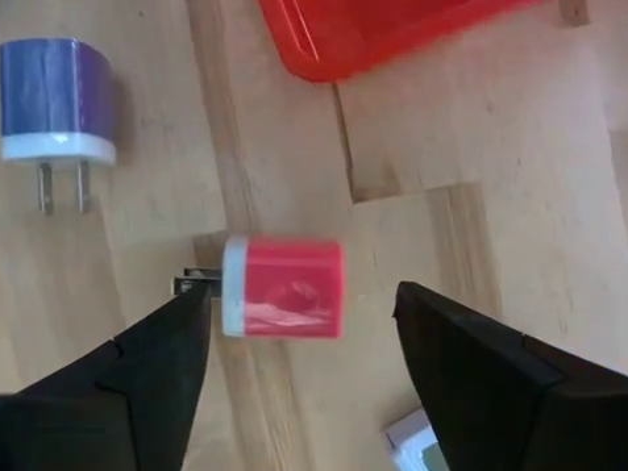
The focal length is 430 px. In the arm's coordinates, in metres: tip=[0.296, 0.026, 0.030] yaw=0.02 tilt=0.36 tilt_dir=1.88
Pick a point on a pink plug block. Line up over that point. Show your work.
Pink plug block: at (283, 274)
Going straight down, the gripper lands at: (313, 296)
Error right in the image ≈ -0.008 m
Error up in the image ≈ 0.006 m
Image right, in the arm's axes = (cos(yaw), sin(yaw)) = (cos(0.02), sin(0.02)) = (1.000, 0.020)
Image up, in the arm's axes = (-sin(yaw), cos(yaw)) = (-0.020, 1.000)
Move = error right * image right + error up * image up = -0.008 * (1.000, 0.020) + 0.006 * (-0.020, 1.000) = (-0.008, 0.006) m
Goal = tip + move = (0.296, 0.026) + (-0.008, 0.006) = (0.288, 0.032) m
Distance to move = sqrt((-0.008)^2 + 0.006^2) = 0.010 m
Lined up to begin with (within 0.02 m)? 0.010 < 0.02, so yes
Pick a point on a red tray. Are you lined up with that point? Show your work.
Red tray: at (336, 34)
Going straight down, the gripper lands at: (313, 296)
Error right in the image ≈ 0.008 m
Error up in the image ≈ 0.083 m
Image right, in the arm's axes = (cos(yaw), sin(yaw)) = (cos(0.02), sin(0.02)) = (1.000, 0.020)
Image up, in the arm's axes = (-sin(yaw), cos(yaw)) = (-0.020, 1.000)
Move = error right * image right + error up * image up = 0.008 * (1.000, 0.020) + 0.083 * (-0.020, 1.000) = (0.006, 0.083) m
Goal = tip + move = (0.296, 0.026) + (0.006, 0.083) = (0.302, 0.109) m
Distance to move = sqrt(0.006^2 + 0.083^2) = 0.083 m
Lined up (within 0.02 m)? 0.083 >= 0.02, so no
